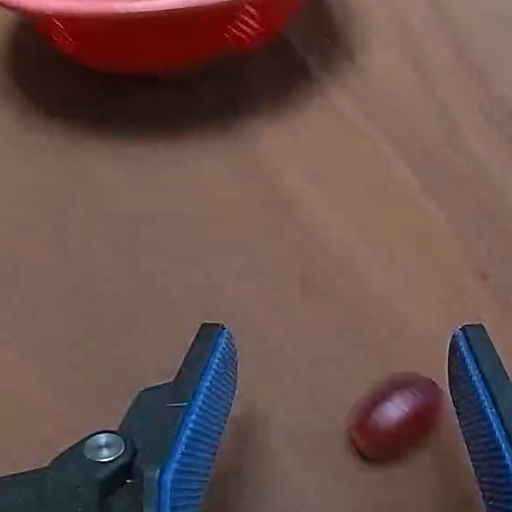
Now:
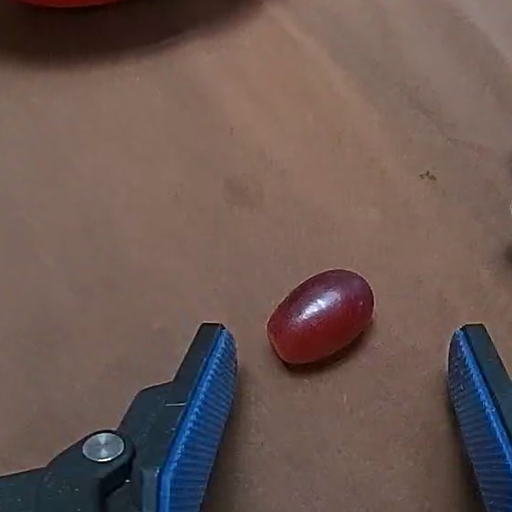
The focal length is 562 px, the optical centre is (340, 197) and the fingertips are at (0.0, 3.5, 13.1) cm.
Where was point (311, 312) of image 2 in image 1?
[382, 407]
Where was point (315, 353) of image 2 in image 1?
[385, 448]
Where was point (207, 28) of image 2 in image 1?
[266, 106]
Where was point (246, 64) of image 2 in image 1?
[308, 149]
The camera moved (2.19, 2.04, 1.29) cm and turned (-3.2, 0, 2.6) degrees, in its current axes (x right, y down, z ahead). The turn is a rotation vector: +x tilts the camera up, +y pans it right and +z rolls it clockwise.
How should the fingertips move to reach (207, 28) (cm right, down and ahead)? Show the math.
Match in image 1: (266, 106)
Lens distortion: too large to triangulate
Estimated depth ≈ 21.9 cm
Right of the camera ≈ -5.5 cm
Down from the camera ≈ -7.0 cm
From the fingertips = (right, down, depth) − fingertips = (-5.5, -7.0, 21.9) − (0.0, 3.5, 13.1) = (-5.5, -10.5, 8.8) cm
Between the fingers? no
